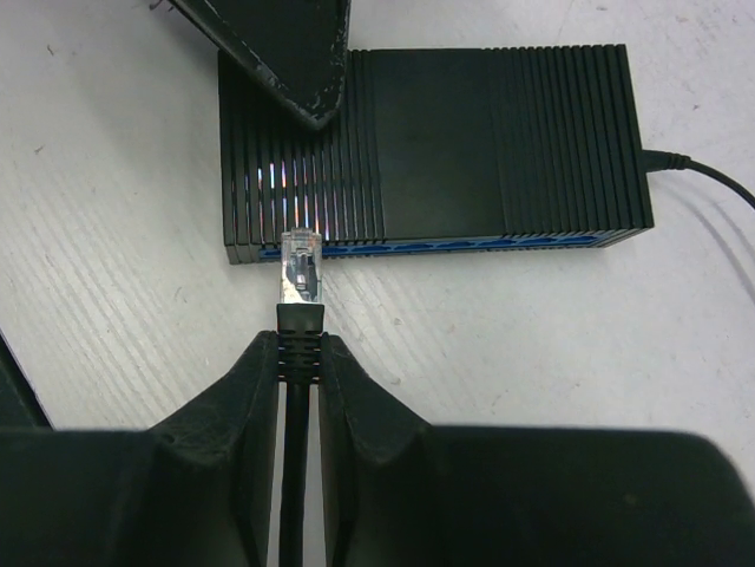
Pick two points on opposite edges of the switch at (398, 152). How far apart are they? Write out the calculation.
True size ≈ 13.7 cm
Edge pixels: (221, 158), (641, 146)
Size in the image = √((641 - 221)² + (158 - 146)²) = 420 px
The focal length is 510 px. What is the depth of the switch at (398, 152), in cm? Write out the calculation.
Distance = focal length · true size / size in the image = 510 · 13.7 / 420 = 16.6 cm
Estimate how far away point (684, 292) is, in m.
0.19
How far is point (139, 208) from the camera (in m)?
0.18
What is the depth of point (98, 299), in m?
0.18
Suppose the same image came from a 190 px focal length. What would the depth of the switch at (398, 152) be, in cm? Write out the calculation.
Distance = focal length · true size / size in the image = 190 · 13.7 / 420 = 6.2 cm
